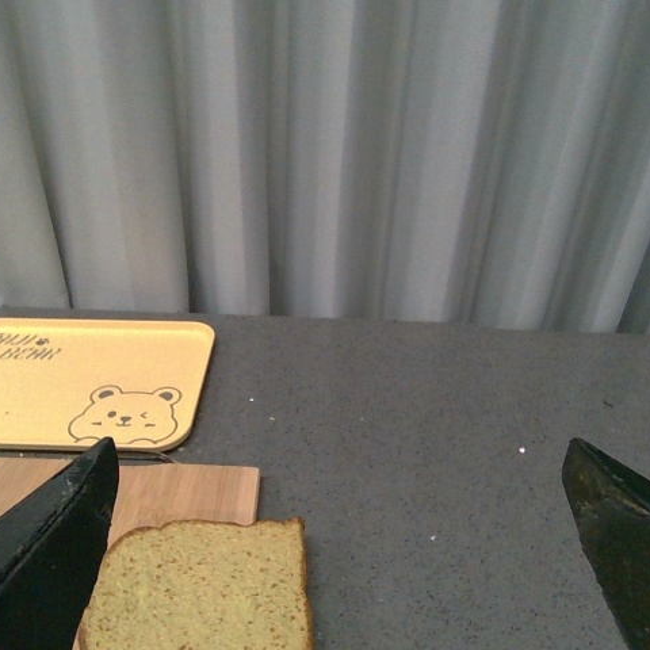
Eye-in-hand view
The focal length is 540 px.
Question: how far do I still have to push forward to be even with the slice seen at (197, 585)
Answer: 14.7 centimetres

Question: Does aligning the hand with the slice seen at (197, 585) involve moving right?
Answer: no

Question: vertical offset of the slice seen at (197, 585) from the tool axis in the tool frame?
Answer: down: 25.3 centimetres

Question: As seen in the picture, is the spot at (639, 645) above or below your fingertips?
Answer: below

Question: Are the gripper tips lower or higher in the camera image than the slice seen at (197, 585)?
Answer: higher

